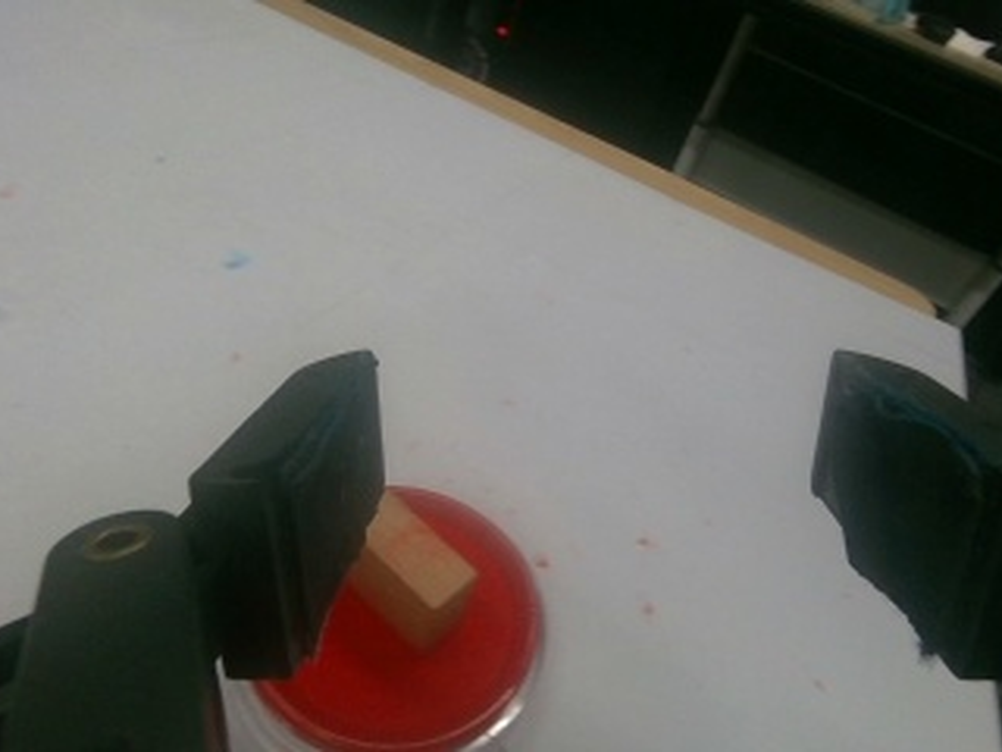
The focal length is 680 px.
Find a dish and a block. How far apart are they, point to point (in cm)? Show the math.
Dish: at (464, 656), depth: about 17.0 cm
Block: at (418, 584), depth: about 15.5 cm
Difference across the image: about 2.4 cm
Depth difference = 17.0 - 15.5 = 1.5 cm
Total distance = sqrt(difference across the image^2 + depth difference^2) = sqrt(2.4^2 + 1.5^2) = 2.8 cm
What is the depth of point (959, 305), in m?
1.518
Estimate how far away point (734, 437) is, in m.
0.294
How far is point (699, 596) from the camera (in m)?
0.224
